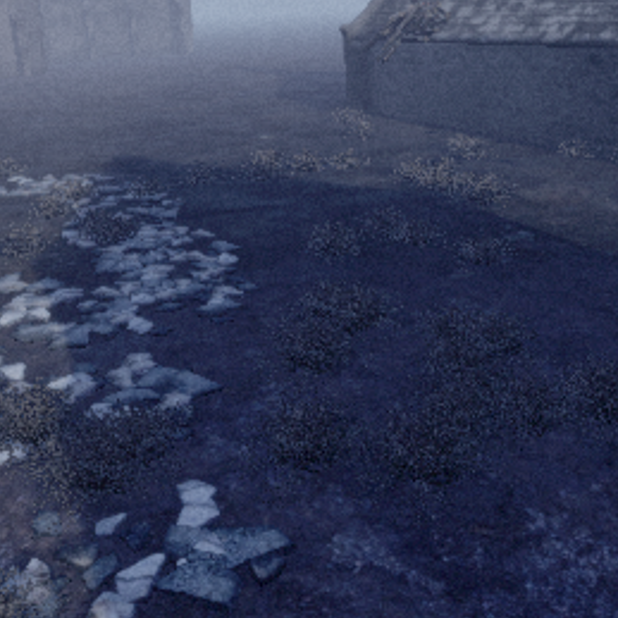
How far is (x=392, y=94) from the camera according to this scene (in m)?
27.6

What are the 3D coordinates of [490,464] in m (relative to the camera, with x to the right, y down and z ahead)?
(1.63, 1.34, 7.24)

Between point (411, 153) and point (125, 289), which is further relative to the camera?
point (411, 153)

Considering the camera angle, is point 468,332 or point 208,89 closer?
point 468,332

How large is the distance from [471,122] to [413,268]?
43.7ft

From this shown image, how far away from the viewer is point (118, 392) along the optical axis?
8.60 m

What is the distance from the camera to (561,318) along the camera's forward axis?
33.2 ft

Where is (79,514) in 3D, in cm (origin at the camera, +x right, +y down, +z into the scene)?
(-191, 165, 660)

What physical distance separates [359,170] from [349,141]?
4.25 metres

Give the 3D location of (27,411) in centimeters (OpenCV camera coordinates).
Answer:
(-292, 100, 804)

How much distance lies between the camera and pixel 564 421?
25.8 ft

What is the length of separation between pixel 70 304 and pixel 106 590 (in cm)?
618

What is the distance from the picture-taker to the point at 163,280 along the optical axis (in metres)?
11.9

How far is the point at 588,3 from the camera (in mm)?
19505

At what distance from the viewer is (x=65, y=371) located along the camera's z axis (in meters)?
9.33

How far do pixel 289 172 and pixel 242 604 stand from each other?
14.6m

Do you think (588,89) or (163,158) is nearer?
(588,89)

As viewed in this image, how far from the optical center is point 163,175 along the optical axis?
19.7 m

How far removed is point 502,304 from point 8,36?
56654 millimetres

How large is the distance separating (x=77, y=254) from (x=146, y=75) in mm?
42545

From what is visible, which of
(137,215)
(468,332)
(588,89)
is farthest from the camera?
(588,89)

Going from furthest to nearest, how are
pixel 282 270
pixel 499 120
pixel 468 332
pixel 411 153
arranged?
pixel 499 120 > pixel 411 153 > pixel 282 270 > pixel 468 332

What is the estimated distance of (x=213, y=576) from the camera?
592 cm
